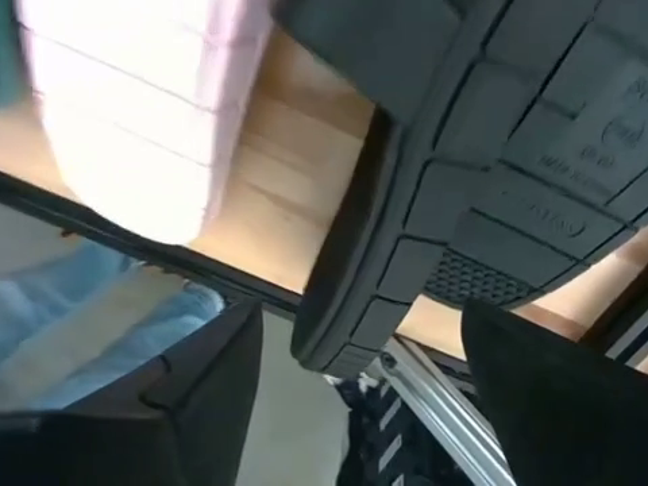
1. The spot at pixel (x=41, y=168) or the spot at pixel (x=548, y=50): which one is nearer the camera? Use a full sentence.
Comparing the spot at pixel (x=41, y=168) with the spot at pixel (x=548, y=50), the nearer to the camera is the spot at pixel (x=548, y=50).
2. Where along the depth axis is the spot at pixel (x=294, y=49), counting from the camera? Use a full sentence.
The distance from the camera to the spot at pixel (x=294, y=49) is 0.193 metres.
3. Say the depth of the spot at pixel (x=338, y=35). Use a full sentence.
The spot at pixel (x=338, y=35) appears at a camera distance of 0.100 metres.
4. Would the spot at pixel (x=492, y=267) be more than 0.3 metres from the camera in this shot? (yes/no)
No
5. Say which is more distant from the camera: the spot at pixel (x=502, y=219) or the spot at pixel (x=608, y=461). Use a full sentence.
In terms of distance to the camera, between the spot at pixel (x=502, y=219) and the spot at pixel (x=608, y=461) the larger belongs to the spot at pixel (x=502, y=219).
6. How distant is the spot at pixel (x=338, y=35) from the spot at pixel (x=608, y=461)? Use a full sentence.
Measured in 3D, the distance from the spot at pixel (x=608, y=461) to the spot at pixel (x=338, y=35) is 0.095 metres.
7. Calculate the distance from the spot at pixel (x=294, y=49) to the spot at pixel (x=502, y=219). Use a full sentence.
Measured in 3D, the distance from the spot at pixel (x=294, y=49) to the spot at pixel (x=502, y=219) is 0.115 metres.
